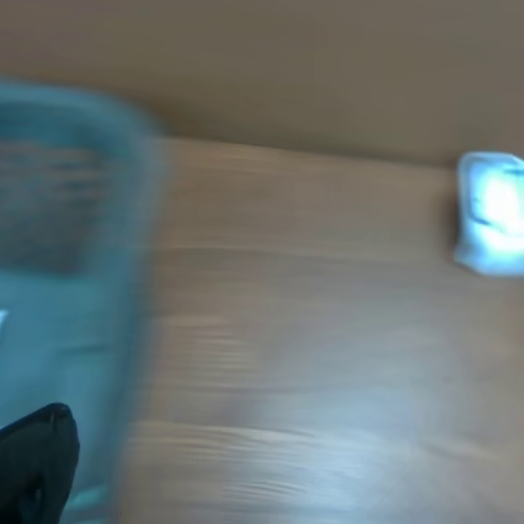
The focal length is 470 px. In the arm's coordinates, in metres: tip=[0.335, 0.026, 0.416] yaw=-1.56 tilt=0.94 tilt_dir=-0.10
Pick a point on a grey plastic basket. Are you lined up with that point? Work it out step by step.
Grey plastic basket: pixel (5, 173)
Going straight down, the gripper lands at: (253, 492)
Gap right in the picture ≈ -0.212 m
Gap up in the picture ≈ 0.215 m
Picture right, in the arm's axes = (cos(yaw), sin(yaw)) = (cos(-1.56), sin(-1.56)) = (0.011, -1.000)
Picture up, in the arm's axes = (-sin(yaw), cos(yaw)) = (1.000, 0.011)
Move = gap right * picture right + gap up * picture up = -0.212 * (0.011, -1.000) + 0.215 * (1.000, 0.011) = (0.213, 0.214) m
Goal = tip + move = (0.335, 0.026) + (0.213, 0.214) = (0.548, 0.240) m
Length of the move = sqrt(0.213^2 + 0.214^2) = 0.302 m
Lined up (within 0.02 m)? 0.302 >= 0.02, so no
